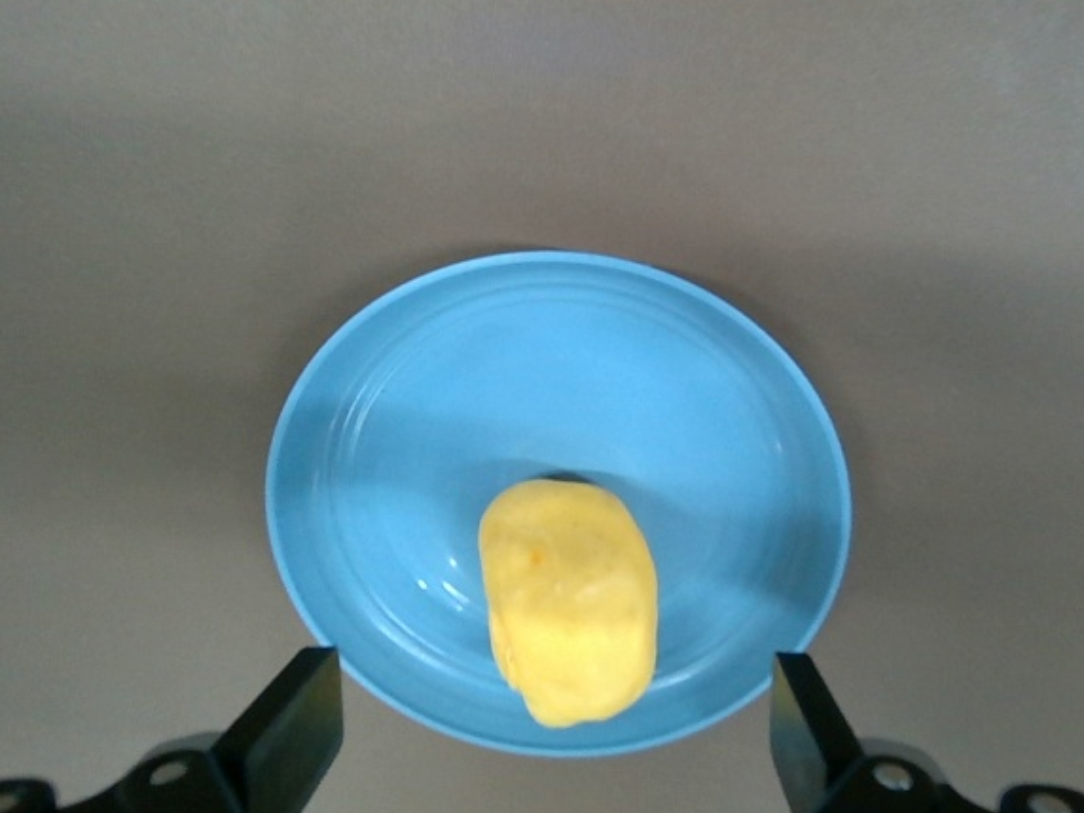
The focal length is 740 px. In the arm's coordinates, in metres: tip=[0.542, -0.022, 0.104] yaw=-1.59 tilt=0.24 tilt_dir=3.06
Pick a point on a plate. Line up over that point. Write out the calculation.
Plate: at (721, 400)
Spot straight below the gripper: (580, 479)
Gap right in the image ≈ 0.047 m
Gap up in the image ≈ 0.027 m
Image right, in the arm's axes = (cos(yaw), sin(yaw)) = (cos(-1.59), sin(-1.59)) = (-0.019, -1.000)
Image up, in the arm's axes = (-sin(yaw), cos(yaw)) = (1.000, -0.019)
Move = gap right × image right + gap up × image up = 0.047 × (-0.019, -1.000) + 0.027 × (1.000, -0.019) = (0.026, -0.048) m
Goal = tip + move = (0.542, -0.022) + (0.026, -0.048) = (0.568, -0.070) m
Length of the move = √(0.026² + (-0.048)²) = 0.055 m
Lined up before the move (within 0.02 m)? 0.055 ≥ 0.02, so no
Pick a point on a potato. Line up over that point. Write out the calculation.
Potato: at (571, 596)
Spot straight below the gripper: (580, 479)
Gap right in the image ≈ -0.003 m
Gap up in the image ≈ -0.026 m
Image right, in the arm's axes = (cos(yaw), sin(yaw)) = (cos(-1.59), sin(-1.59)) = (-0.019, -1.000)
Image up, in the arm's axes = (-sin(yaw), cos(yaw)) = (1.000, -0.019)
Move = gap right × image right + gap up × image up = -0.003 × (-0.019, -1.000) + (-0.026) × (1.000, -0.019) = (-0.026, 0.003) m
Goal = tip + move = (0.542, -0.022) + (-0.026, 0.003) = (0.516, -0.019) m
Length of the move = √((-0.026)² + 0.003²) = 0.026 m
Lined up before the move (within 0.02 m)? 0.026 ≥ 0.02, so no
